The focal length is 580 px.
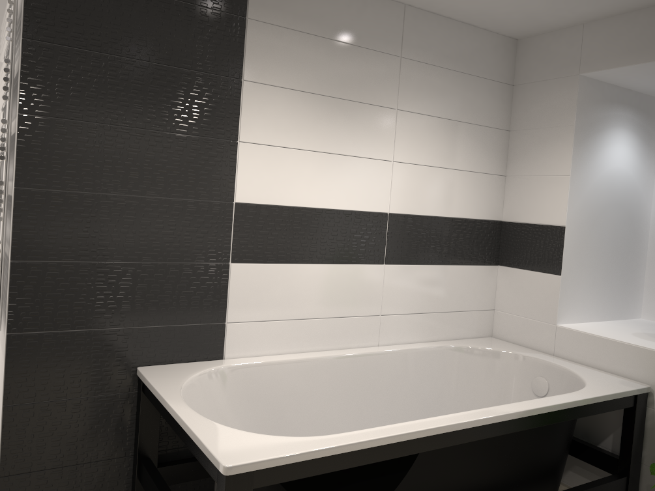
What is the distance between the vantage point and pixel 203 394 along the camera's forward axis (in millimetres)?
2457

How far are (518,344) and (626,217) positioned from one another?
1.02 metres

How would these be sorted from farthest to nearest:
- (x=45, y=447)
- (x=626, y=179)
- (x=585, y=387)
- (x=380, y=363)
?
(x=626, y=179)
(x=380, y=363)
(x=585, y=387)
(x=45, y=447)

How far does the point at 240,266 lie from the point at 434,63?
158 centimetres

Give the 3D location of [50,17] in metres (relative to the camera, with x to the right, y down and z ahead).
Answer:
(-1.06, -0.87, 2.17)

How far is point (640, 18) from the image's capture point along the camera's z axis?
287 centimetres

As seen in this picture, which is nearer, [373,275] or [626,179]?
[373,275]

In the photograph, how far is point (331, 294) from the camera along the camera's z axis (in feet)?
9.78

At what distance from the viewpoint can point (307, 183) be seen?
9.32ft

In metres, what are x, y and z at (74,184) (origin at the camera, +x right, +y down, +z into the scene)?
(-1.00, -0.24, 2.28)

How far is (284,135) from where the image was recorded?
2.75 meters

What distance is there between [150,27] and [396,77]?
130 centimetres

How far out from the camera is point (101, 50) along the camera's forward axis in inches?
89.8

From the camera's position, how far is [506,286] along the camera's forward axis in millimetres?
3564

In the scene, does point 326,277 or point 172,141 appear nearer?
point 172,141

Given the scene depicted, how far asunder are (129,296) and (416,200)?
161 centimetres

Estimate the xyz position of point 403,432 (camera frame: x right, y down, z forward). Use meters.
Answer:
(0.26, 0.63, 1.99)

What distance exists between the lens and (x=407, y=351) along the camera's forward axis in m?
3.17

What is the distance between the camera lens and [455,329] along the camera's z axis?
3479 mm

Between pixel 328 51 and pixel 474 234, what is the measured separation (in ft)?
4.66

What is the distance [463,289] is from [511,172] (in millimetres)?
782

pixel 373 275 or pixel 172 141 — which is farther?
pixel 373 275

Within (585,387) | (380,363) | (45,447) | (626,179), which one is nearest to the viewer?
(45,447)
